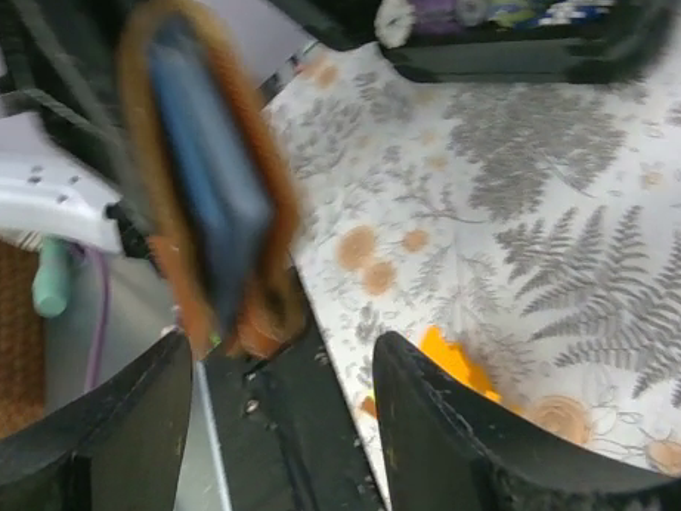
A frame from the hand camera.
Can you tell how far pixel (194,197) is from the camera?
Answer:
15.5 cm
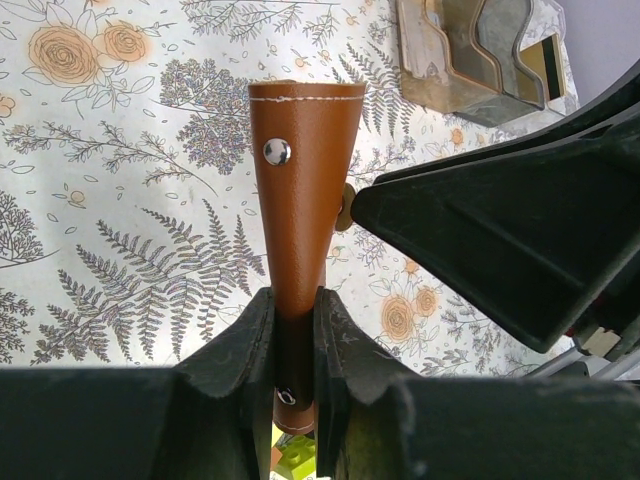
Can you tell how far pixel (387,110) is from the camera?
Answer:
43.3 cm
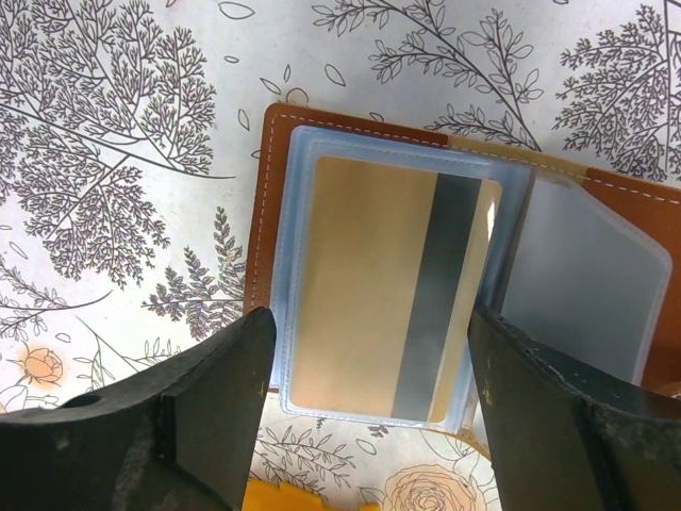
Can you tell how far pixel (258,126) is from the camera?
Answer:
15.2 cm
